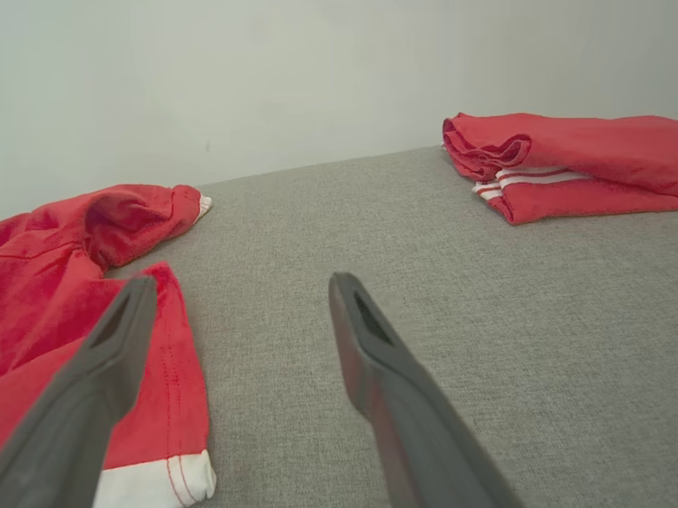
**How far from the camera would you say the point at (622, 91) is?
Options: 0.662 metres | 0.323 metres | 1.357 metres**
0.662 metres

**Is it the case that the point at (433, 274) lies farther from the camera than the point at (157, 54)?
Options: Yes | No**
No

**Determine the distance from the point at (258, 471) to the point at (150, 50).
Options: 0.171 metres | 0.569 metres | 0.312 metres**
0.569 metres

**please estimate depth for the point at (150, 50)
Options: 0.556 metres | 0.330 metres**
0.556 metres

